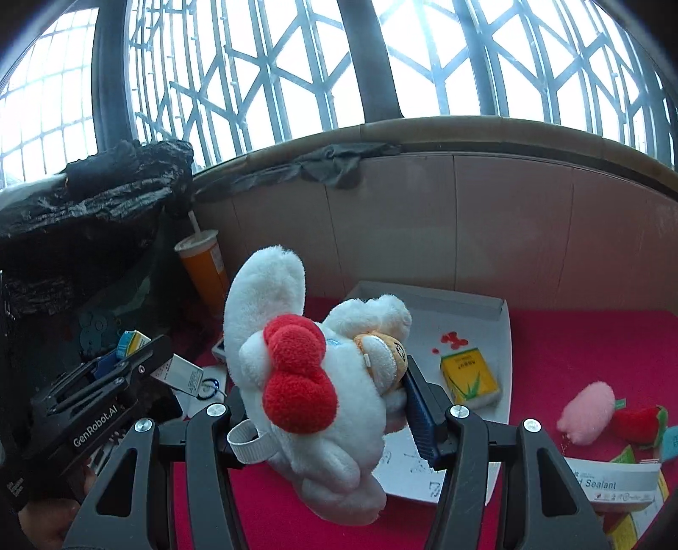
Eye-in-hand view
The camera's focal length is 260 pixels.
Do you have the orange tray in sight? no
Where in the image can you see a white plush rabbit? (322, 381)
What depth would a depth sensor at the camera report for the surface at (300, 116)? about 0.533 m
